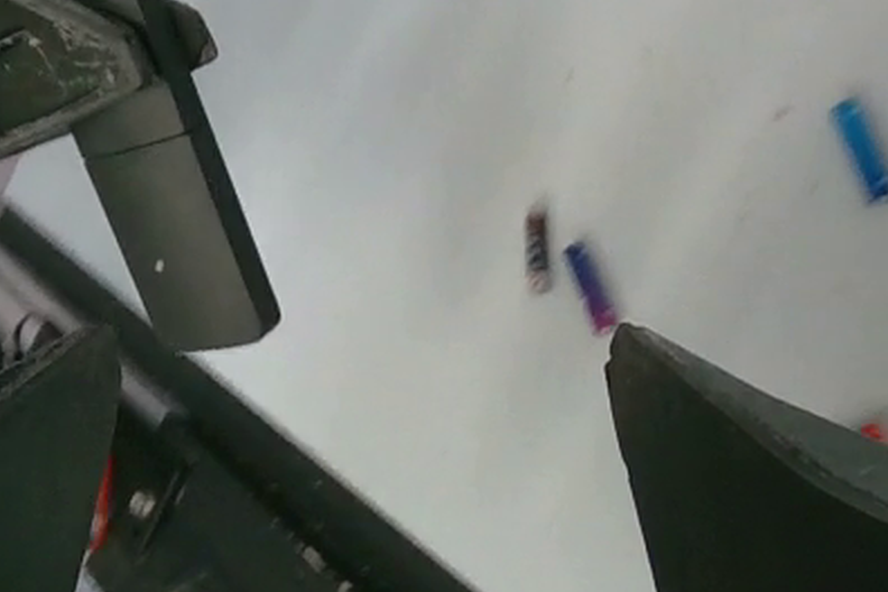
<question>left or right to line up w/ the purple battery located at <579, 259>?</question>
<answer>right</answer>
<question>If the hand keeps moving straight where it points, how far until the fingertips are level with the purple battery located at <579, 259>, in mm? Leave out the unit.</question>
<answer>166</answer>
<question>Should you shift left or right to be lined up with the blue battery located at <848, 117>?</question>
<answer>right</answer>
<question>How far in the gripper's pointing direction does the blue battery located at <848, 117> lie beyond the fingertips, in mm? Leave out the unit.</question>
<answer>172</answer>
